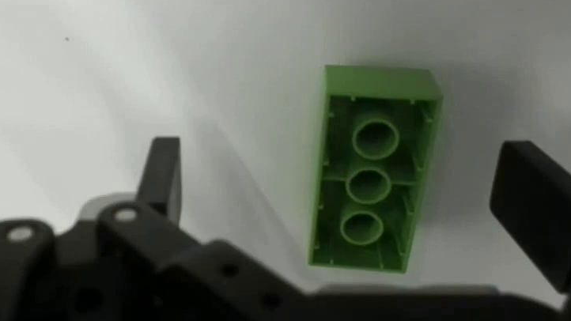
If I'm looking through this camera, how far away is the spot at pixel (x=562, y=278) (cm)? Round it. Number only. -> 14
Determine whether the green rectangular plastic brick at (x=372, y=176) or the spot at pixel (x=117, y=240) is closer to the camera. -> spot at pixel (x=117, y=240)
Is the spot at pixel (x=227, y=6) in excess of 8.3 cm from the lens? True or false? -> true
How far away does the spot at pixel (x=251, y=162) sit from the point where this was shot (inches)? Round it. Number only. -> 8
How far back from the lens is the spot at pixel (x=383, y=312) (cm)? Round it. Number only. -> 9
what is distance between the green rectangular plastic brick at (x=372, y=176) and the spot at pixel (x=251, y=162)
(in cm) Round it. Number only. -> 4
